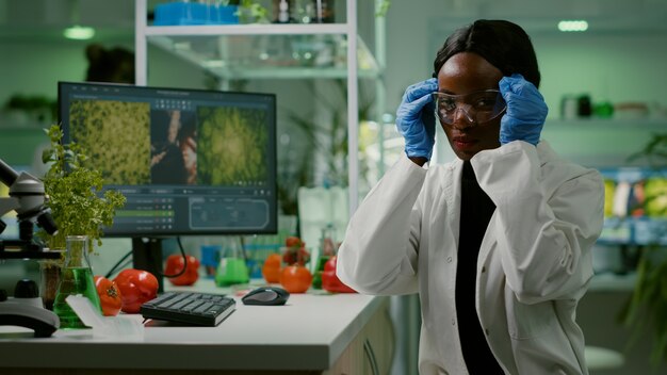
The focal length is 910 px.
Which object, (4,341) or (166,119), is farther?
(166,119)

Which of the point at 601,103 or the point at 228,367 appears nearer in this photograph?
the point at 228,367

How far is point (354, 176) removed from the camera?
2580mm

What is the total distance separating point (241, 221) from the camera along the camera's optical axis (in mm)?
2457

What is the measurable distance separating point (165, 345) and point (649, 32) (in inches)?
189

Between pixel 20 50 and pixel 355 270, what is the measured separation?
4277 mm

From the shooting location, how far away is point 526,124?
1.77 m

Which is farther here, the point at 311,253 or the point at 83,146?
the point at 311,253

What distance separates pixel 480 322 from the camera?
1855mm

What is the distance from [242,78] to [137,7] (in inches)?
34.4

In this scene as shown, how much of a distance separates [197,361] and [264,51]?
1.75 meters

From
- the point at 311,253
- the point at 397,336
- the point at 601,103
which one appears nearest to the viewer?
the point at 311,253

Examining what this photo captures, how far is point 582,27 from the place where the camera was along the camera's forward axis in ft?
17.8

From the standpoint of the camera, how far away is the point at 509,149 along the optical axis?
5.75 ft

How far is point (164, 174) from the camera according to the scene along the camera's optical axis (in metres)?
2.36

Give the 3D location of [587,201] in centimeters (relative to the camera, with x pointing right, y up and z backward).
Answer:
(50, -3, -180)

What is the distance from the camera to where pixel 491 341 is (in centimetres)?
181

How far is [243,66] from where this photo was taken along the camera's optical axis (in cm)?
331

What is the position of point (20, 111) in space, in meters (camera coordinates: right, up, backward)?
(-1.82, 0.44, -5.29)

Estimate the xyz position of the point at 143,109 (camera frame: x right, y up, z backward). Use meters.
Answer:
(-0.49, 0.20, -2.34)

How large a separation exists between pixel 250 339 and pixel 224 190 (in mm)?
1007

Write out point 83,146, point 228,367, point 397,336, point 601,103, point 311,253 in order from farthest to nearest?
point 601,103 → point 397,336 → point 311,253 → point 83,146 → point 228,367

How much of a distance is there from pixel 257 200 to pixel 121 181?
14.7 inches
